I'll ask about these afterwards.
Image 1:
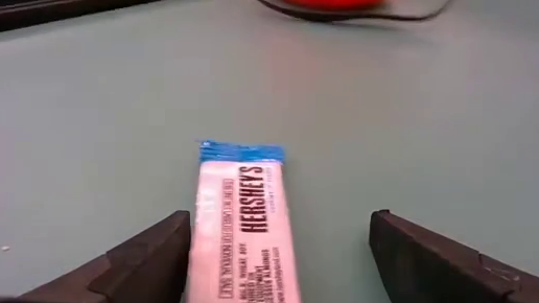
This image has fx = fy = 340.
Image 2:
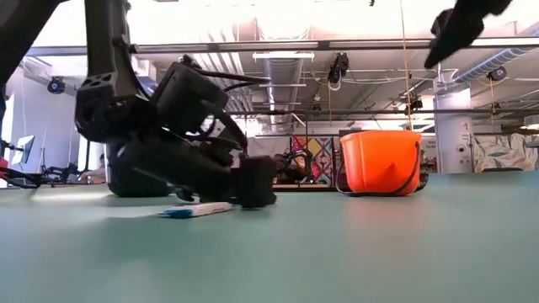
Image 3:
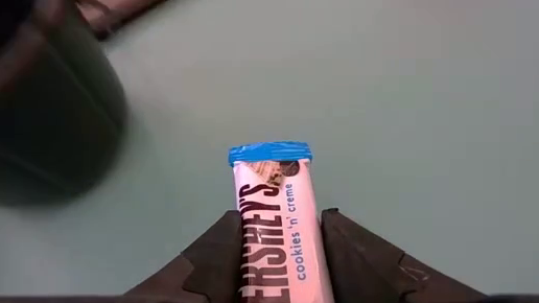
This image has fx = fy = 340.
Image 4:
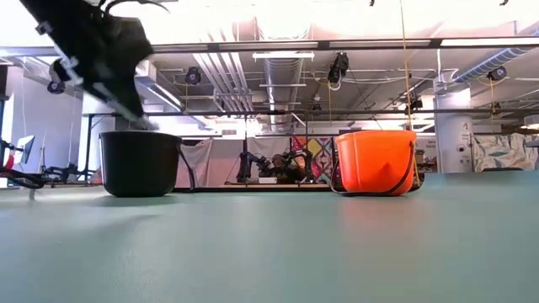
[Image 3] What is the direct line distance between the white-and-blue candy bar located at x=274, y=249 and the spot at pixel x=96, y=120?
Around 8.2 inches
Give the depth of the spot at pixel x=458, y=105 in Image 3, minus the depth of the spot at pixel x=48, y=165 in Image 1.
5.8 inches
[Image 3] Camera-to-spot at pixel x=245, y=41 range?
Around 13.0 inches
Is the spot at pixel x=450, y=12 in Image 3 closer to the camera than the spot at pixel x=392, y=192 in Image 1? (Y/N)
N
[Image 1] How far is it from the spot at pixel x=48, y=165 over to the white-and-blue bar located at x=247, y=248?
Around 3.6 inches
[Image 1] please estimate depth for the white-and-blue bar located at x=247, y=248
Around 3.7 inches
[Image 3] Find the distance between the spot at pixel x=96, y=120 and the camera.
Around 9.6 inches
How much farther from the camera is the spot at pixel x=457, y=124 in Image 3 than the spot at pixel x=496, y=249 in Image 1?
6.2 inches
